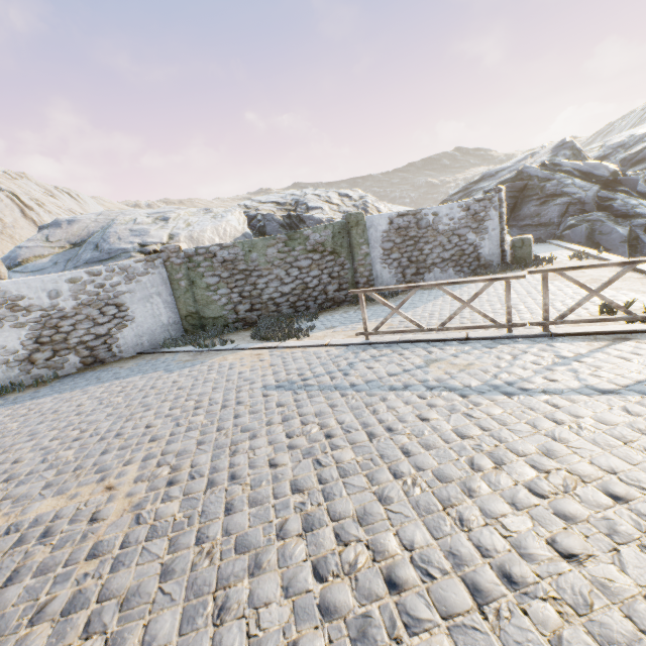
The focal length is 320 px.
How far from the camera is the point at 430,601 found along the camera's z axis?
2193 mm

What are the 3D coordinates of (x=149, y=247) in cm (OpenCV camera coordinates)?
(-605, -263, 1128)

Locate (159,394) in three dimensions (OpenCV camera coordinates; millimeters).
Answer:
(-3436, 1500, 6809)

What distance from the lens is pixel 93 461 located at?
15.4 feet

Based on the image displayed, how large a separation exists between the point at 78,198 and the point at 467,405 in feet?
268

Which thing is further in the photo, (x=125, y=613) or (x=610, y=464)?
(x=610, y=464)

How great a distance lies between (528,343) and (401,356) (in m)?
2.27

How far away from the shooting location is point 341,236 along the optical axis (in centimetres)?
1159

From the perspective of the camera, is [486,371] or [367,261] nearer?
[486,371]

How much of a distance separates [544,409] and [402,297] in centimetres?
790

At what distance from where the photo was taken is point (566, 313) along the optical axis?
5.91 meters

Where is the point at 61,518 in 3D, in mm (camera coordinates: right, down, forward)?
(-2971, 2216, 3664)

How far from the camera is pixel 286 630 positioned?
218 centimetres

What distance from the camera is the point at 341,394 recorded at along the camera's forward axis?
532 centimetres

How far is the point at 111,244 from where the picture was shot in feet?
38.8

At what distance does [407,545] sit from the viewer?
2604mm

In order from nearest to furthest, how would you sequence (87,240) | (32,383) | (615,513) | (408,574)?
(408,574) < (615,513) < (32,383) < (87,240)

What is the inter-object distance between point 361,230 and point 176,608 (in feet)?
35.8

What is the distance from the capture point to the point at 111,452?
15.9 feet

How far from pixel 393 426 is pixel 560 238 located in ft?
63.6

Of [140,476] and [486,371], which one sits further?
[486,371]

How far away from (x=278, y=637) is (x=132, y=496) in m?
2.55

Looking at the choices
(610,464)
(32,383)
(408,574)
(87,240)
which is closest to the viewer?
(408,574)
